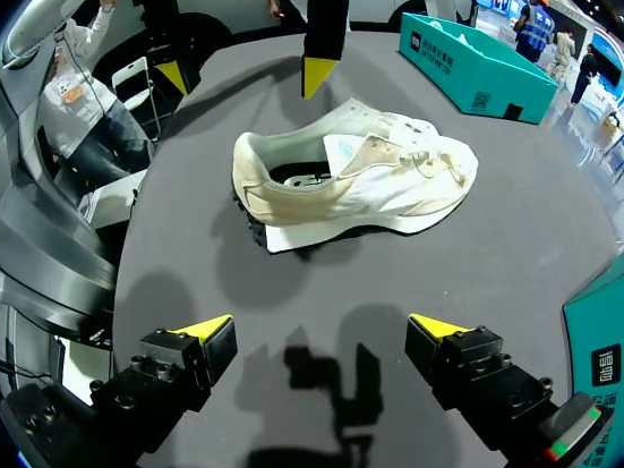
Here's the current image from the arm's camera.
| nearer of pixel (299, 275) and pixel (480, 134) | Pixel (299, 275). |
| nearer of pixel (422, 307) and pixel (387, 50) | Pixel (422, 307). |
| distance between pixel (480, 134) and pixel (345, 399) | 0.474 m. |
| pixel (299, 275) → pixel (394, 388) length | 0.151 m. |
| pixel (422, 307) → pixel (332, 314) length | 0.094 m. |
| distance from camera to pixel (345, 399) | 0.183 m. |
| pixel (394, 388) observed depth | 0.183 m. |
